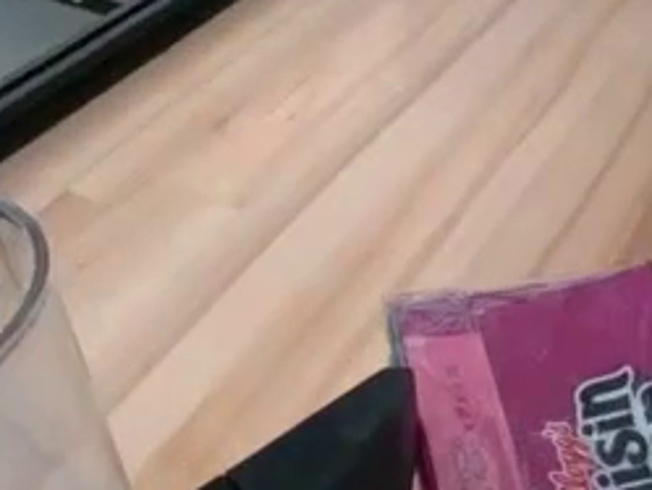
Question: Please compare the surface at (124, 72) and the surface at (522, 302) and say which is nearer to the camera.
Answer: surface at (522, 302)

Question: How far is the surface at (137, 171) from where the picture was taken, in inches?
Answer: 14.5

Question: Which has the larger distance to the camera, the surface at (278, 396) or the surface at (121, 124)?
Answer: surface at (121, 124)

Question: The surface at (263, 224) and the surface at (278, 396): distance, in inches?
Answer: 3.3

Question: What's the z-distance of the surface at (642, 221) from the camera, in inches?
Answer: 11.8

